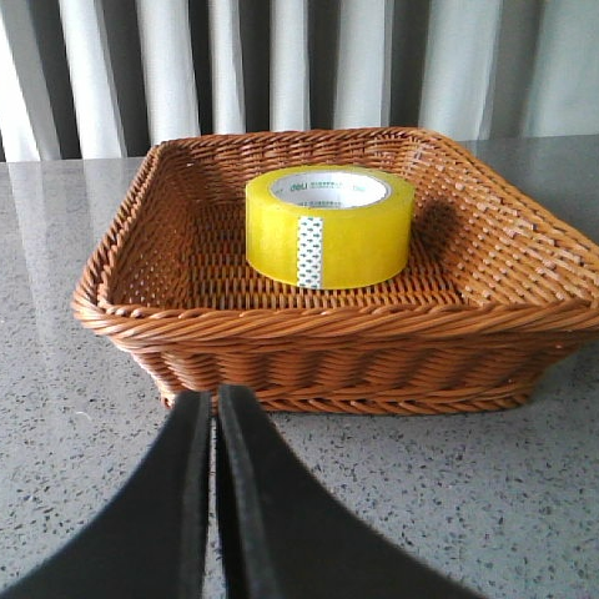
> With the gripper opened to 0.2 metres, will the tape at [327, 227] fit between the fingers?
yes
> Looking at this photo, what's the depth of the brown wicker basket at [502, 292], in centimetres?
34.0 centimetres
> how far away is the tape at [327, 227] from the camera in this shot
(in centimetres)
36.9 centimetres
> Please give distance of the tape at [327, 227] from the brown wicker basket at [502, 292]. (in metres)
0.103 metres
